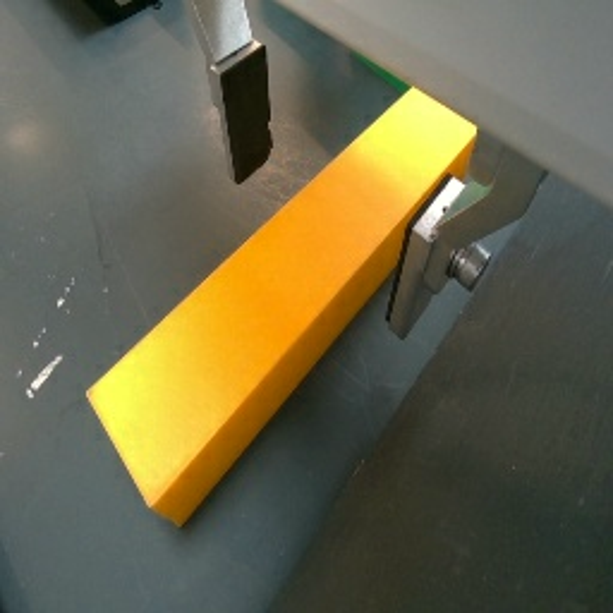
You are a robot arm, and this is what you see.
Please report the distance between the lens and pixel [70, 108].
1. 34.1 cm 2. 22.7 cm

2. 22.7 cm

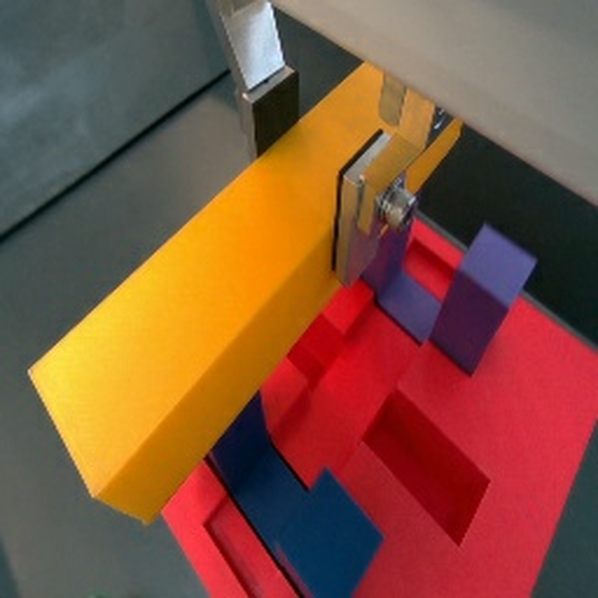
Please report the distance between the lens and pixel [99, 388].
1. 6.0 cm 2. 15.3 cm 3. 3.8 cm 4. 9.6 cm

4. 9.6 cm

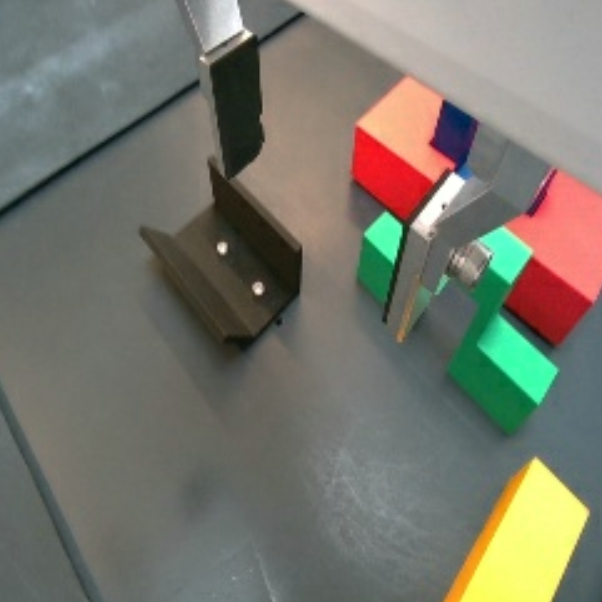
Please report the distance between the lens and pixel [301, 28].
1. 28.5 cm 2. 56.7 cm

2. 56.7 cm

